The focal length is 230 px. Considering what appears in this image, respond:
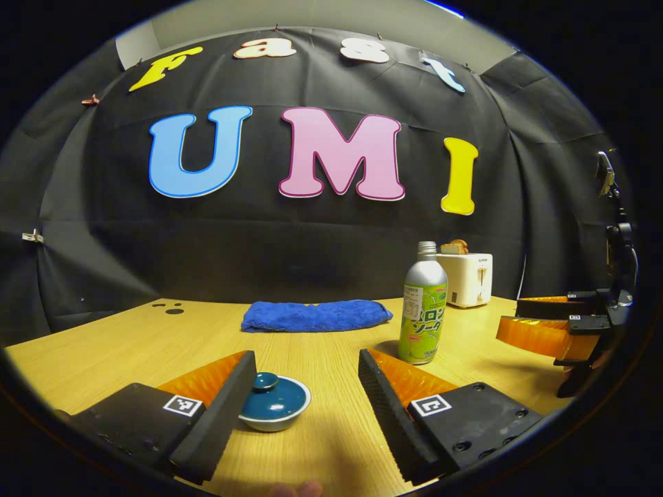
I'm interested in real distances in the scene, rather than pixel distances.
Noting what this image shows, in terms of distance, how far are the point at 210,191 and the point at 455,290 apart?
732mm

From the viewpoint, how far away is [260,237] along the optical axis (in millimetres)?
557

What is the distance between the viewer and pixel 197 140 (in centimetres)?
47.3

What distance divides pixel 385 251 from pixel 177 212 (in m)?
0.605

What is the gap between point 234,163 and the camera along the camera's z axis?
0.505m

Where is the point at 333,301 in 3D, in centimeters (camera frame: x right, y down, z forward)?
(0.7, 17.1, 61.7)

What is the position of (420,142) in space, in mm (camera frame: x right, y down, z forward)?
(288, -378, 585)

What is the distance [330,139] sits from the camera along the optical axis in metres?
0.537

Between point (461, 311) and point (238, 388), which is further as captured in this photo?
point (461, 311)

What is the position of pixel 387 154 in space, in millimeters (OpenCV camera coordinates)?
(163, -303, 564)

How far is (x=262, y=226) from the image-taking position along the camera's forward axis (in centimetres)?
55.2

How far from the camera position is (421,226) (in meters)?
0.624

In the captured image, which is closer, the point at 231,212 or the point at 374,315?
the point at 374,315

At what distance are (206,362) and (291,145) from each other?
0.585 meters

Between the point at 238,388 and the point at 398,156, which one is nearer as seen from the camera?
the point at 238,388

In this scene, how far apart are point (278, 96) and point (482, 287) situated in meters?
0.854

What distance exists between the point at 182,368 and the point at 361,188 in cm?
58.9

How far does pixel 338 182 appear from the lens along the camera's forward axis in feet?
1.826

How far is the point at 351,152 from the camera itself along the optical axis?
0.548m

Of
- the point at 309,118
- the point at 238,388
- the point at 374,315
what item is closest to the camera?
the point at 238,388

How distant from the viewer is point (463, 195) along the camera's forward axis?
0.616m

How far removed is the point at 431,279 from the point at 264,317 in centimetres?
33.7

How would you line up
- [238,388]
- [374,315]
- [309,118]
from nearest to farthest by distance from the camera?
[238,388] → [374,315] → [309,118]
